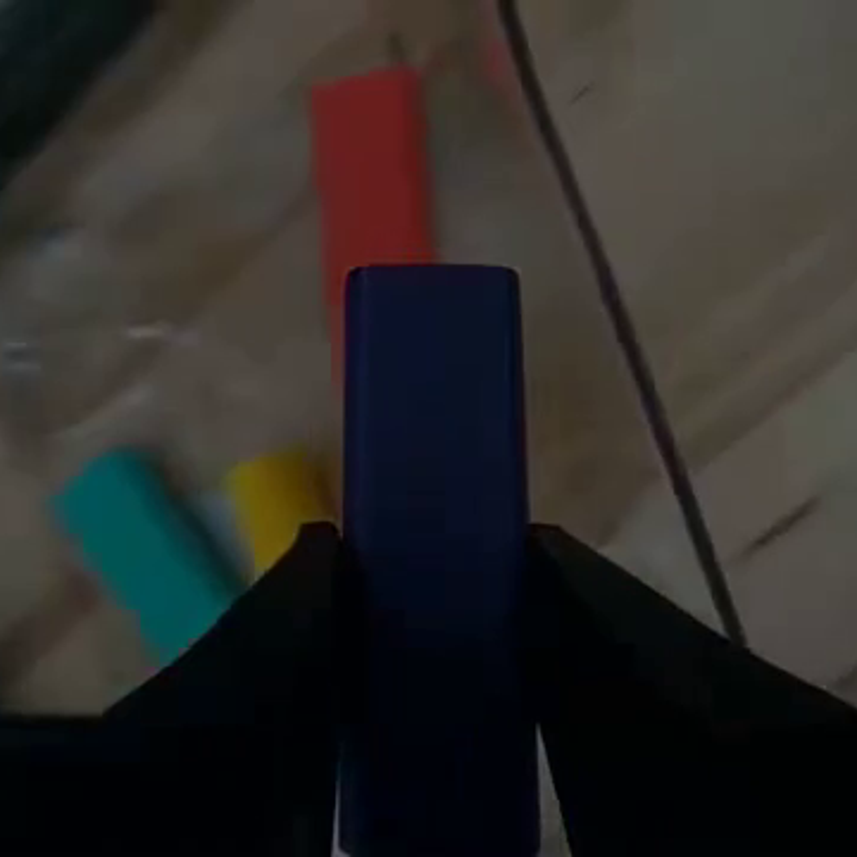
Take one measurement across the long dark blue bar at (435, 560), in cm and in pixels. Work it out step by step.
Real size ≈ 2.1 cm
Edge pixels: (355, 560), (524, 560)
Size in the image = 524 − 355 = 169 px
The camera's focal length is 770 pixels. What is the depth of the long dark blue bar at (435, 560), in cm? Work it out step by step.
Depth = focal length × real size ÷ size in the image = 770 × 2.1 ÷ 169 = 9.6 cm
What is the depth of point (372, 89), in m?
0.175
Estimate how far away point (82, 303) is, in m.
0.216
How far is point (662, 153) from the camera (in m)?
0.179
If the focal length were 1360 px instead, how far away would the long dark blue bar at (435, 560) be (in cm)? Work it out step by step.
Depth = focal length × real size ÷ size in the image = 1360 × 2.1 ÷ 169 = 16.9 cm
